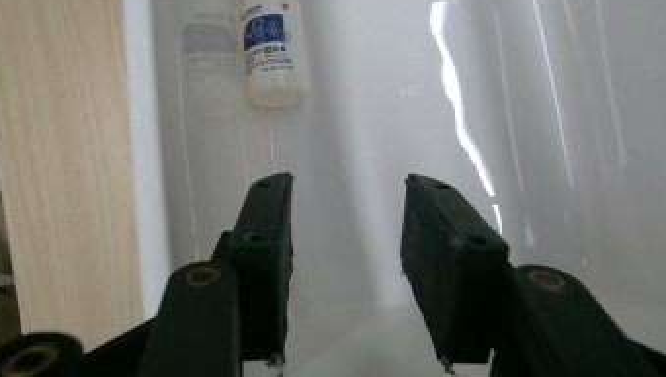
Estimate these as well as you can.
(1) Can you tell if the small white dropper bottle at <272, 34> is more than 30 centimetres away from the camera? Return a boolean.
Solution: false
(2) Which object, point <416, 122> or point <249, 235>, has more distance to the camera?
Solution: Point <416, 122> is further away.
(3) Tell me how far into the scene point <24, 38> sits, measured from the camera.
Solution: About 23.6 centimetres.
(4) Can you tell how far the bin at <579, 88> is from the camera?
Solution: 22.8 centimetres from the camera.
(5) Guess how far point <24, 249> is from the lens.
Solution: It's about 22.3 centimetres away.
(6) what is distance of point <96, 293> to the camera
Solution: It's about 22.1 centimetres away.
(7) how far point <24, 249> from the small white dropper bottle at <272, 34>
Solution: Roughly 17.9 centimetres.
